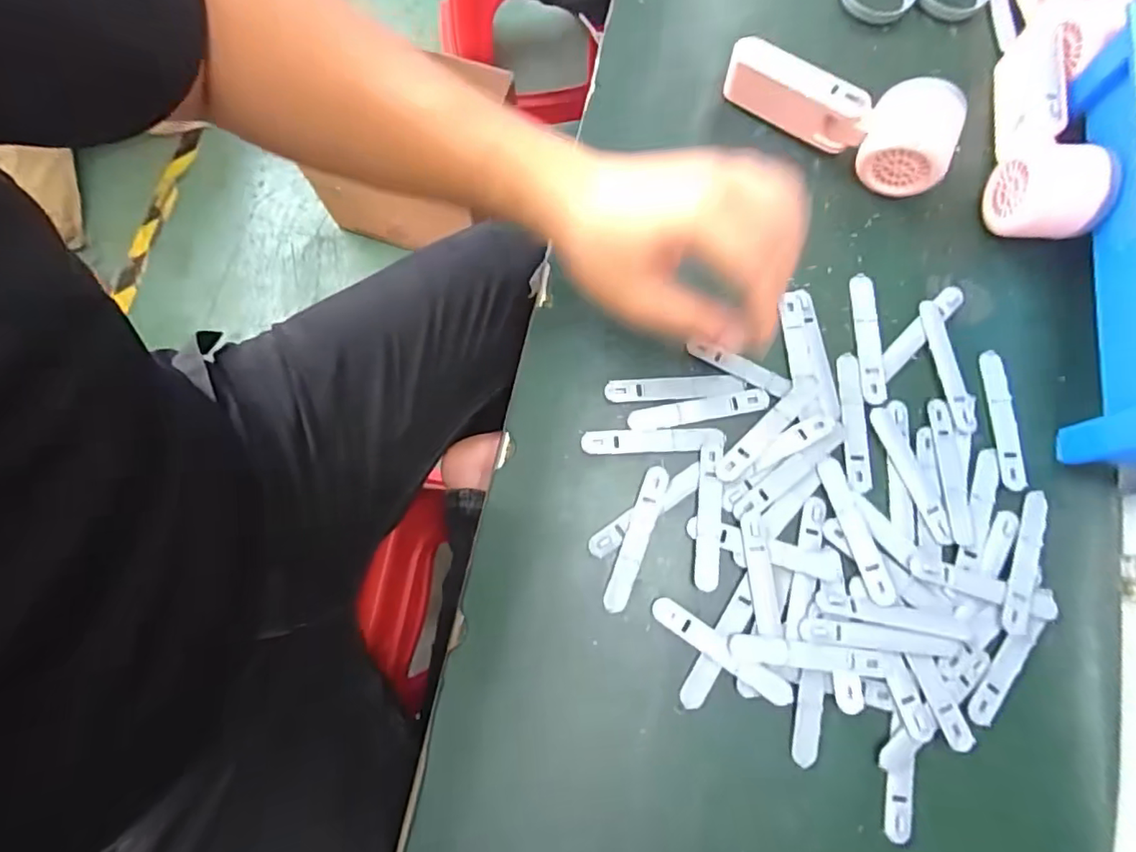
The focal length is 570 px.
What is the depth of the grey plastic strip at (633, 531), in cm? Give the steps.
Opposite edges: (661, 466), (609, 612)
Physical size ≈ 9.9 cm
Size in the image = √((661 − 609)² + (612 − 466)²) = 155 px
Distance = focal length × physical size / size in the image = 570 × 9.9 / 155 = 36.4 cm
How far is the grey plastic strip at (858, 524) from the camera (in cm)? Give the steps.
Opposite edges: (825, 459), (887, 605)
Physical size ≈ 10.2 cm
Size in the image = √((887 − 825)² + (605 − 459)²) = 159 px
Distance = focal length × physical size / size in the image = 570 × 10.2 / 159 = 36.6 cm
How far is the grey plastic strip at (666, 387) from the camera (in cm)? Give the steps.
Opposite edges: (604, 392), (745, 385)
Physical size ≈ 9.6 cm
Size in the image = √((745 − 604)² + (392 − 385)²) = 141 px
Distance = focal length × physical size / size in the image = 570 × 9.6 / 141 = 38.8 cm
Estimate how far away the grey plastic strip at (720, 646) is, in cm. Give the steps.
Opposite edges: (653, 603), (792, 702)
Physical size ≈ 10.5 cm
Size in the image = √((792 − 653)² + (702 − 603)²) = 171 px
Distance = focal length × physical size / size in the image = 570 × 10.5 / 171 = 35.0 cm
